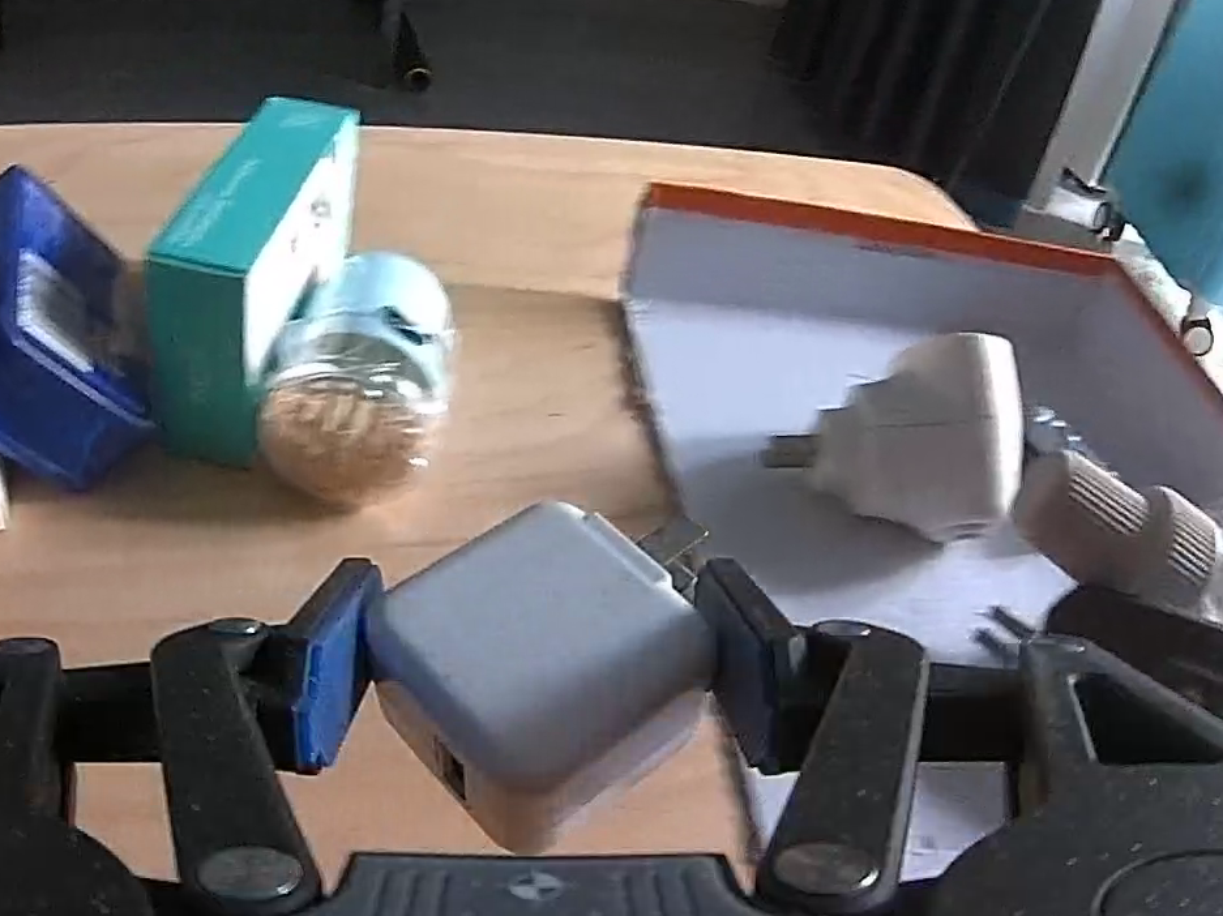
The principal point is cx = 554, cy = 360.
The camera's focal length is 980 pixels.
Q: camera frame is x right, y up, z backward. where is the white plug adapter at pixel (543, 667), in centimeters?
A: (0.0, -3.8, -11.8)
